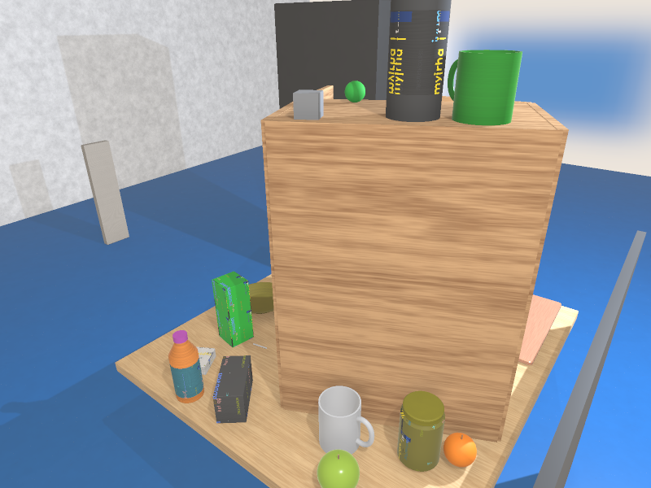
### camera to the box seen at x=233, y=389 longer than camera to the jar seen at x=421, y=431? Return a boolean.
true

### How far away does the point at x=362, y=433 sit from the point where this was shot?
0.942 m

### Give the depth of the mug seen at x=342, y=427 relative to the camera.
0.856 m

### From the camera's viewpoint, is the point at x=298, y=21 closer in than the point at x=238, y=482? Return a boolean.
false

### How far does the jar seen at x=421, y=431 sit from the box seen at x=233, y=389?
0.387 m

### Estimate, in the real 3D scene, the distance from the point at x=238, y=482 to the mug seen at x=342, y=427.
0.854 m

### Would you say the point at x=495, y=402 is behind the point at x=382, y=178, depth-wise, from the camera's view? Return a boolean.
true

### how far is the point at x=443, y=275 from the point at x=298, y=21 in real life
1.713 m

